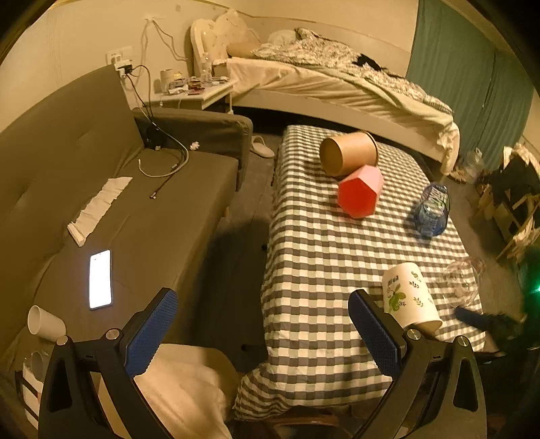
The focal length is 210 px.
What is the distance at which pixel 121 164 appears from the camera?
2.228ft

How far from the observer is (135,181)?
0.631 meters

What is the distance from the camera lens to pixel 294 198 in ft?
1.029

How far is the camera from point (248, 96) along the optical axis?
1.218 m

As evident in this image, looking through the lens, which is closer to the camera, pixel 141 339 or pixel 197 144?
pixel 141 339

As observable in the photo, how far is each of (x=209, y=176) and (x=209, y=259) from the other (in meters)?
0.333

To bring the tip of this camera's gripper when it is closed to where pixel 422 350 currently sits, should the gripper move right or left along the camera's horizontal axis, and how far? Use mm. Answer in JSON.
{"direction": "right", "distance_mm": 61}

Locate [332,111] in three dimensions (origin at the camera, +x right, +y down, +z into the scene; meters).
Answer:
(0.474, -0.805, 1.173)

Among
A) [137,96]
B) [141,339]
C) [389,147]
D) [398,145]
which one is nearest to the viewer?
[141,339]

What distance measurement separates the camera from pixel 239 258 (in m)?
0.839

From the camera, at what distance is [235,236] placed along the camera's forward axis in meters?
0.901

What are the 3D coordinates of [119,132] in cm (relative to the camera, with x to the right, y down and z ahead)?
(-57.6, -39.8, 62.4)

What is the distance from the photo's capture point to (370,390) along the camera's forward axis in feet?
0.497

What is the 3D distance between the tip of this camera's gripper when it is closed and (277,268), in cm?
11.9

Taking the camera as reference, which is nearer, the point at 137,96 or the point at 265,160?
the point at 137,96

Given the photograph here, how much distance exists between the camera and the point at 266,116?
4.842 ft

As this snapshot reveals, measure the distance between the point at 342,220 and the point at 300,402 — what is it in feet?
0.816

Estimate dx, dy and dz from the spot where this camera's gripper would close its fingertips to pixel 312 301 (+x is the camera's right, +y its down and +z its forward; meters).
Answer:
(0.056, 0.043, 0.087)

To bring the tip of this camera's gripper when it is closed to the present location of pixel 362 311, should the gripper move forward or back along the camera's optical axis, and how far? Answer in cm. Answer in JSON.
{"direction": "back", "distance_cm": 4.1}

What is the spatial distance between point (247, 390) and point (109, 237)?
0.535 meters

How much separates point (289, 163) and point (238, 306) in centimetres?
54.3

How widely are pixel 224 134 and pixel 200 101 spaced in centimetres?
31.4

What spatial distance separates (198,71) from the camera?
104.7 centimetres

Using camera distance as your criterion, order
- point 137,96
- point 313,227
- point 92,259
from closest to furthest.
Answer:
point 313,227
point 92,259
point 137,96

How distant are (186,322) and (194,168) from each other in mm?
515

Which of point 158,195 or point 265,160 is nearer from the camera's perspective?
point 158,195

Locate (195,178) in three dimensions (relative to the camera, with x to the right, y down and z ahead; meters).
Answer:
(-0.220, -0.174, 0.651)
